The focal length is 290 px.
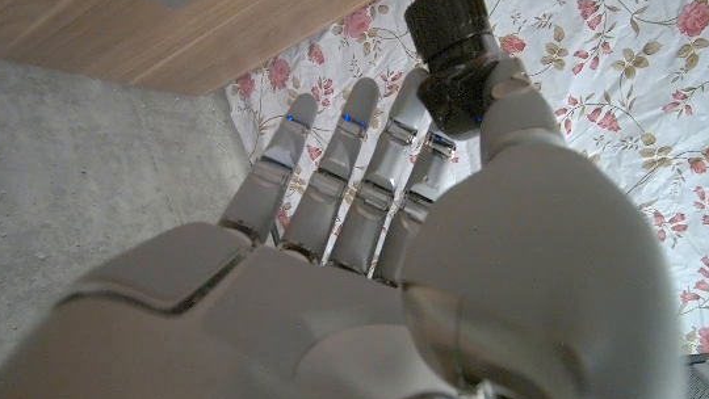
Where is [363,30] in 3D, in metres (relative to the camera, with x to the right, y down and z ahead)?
(0.020, -0.328, 0.613)

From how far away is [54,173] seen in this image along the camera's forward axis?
44.2 cm

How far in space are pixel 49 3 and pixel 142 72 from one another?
0.196 m

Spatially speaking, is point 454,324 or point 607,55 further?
point 607,55

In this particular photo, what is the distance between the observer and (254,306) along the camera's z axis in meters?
0.062

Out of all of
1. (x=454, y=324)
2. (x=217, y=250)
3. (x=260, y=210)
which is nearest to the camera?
(x=454, y=324)

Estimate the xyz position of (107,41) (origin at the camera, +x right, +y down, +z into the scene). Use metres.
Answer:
(-0.362, -0.215, 0.449)

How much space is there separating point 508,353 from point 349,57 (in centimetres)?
66.4

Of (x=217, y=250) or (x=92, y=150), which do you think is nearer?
(x=217, y=250)

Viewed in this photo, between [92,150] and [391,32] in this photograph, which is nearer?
[92,150]

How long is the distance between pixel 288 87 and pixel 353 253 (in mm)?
640

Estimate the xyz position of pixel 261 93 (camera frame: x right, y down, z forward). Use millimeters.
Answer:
(-216, -231, 702)

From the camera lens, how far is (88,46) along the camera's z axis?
44.9 centimetres

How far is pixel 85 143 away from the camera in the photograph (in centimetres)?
48.8

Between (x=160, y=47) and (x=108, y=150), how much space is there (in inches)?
7.18

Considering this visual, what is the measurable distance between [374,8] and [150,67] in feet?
1.431

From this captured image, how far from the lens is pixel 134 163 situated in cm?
55.2

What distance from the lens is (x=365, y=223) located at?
12.3cm

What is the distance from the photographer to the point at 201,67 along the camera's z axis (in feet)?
1.977

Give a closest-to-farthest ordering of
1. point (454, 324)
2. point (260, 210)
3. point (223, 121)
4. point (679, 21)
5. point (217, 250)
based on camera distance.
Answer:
point (454, 324), point (217, 250), point (260, 210), point (679, 21), point (223, 121)

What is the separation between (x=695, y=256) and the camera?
50.4 centimetres

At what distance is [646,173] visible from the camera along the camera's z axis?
50.5 centimetres

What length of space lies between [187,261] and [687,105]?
0.748 m
